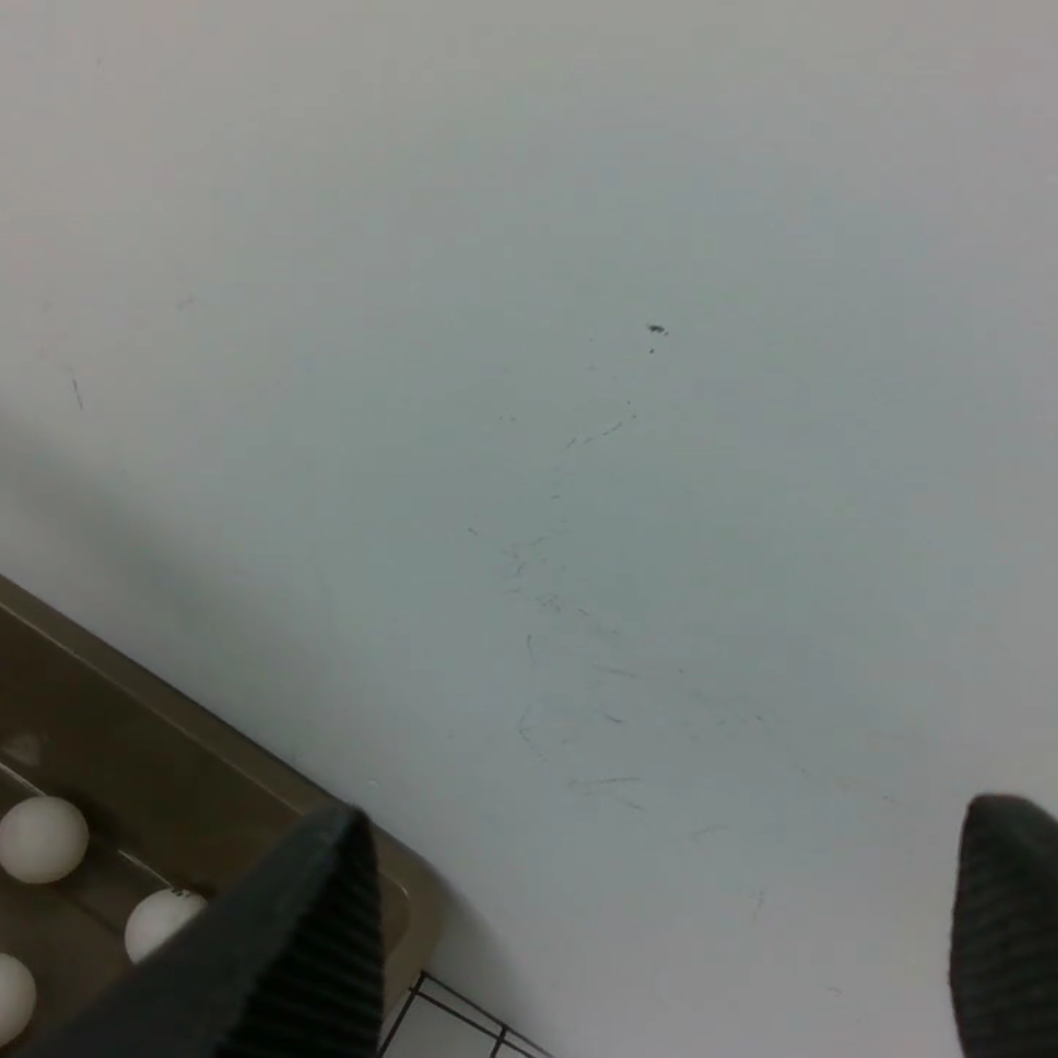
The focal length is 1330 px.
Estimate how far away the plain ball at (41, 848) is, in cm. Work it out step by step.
Physical span: about 3.9 cm
Edges: (41, 797), (41, 883)
Span in pixels = 883 - 797 = 86 px
Depth = focal length * physical span / span in pixels = 1330 * 3.9 / 86 = 60.3 cm
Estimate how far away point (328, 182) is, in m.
0.420
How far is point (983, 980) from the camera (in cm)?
11.0
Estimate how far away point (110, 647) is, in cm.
61.7
